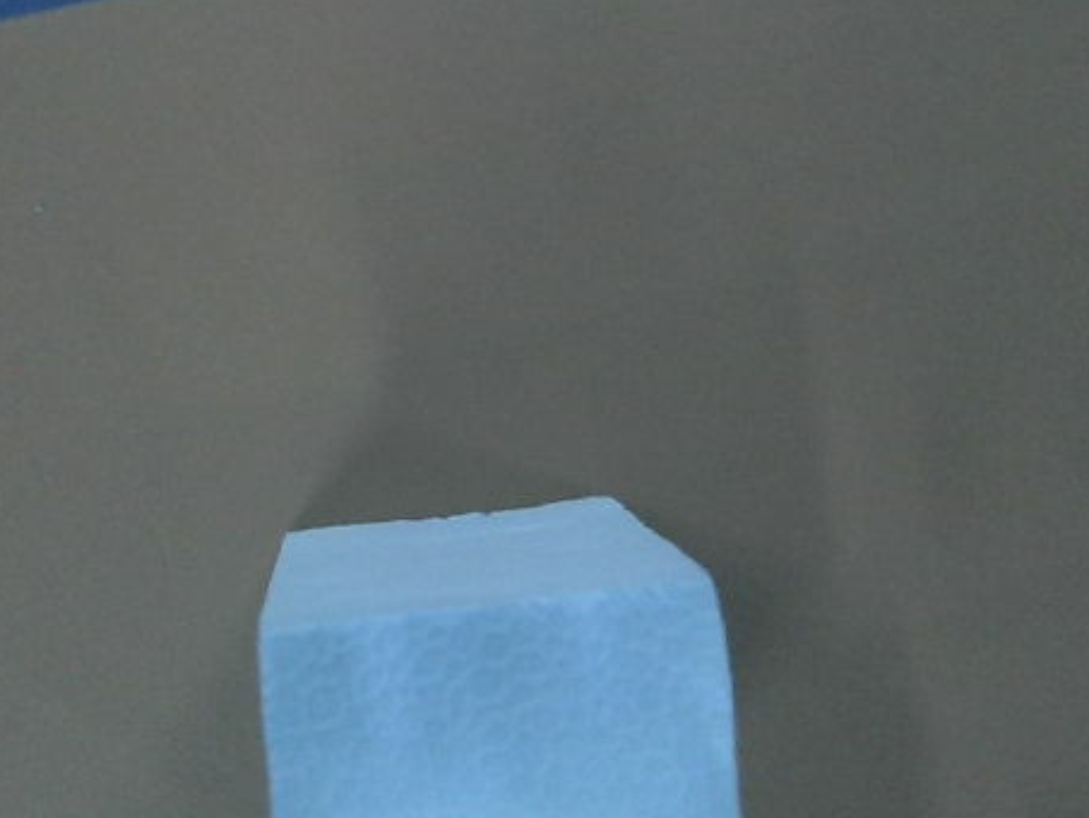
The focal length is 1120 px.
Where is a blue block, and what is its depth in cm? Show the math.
Pixel: (496, 689)
Edges: (260, 677), (732, 677)
Apparent span = 732 - 260 = 472 px
True span: about 6.0 cm
Distance from the camera = focal length * true span / apparent span = 1120 * 6.0 / 472 = 14.2 cm
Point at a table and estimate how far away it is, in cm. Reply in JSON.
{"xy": [402, 184], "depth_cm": 20.5}
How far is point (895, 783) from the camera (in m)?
0.21
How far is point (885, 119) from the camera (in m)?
0.21
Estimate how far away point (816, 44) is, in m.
0.21
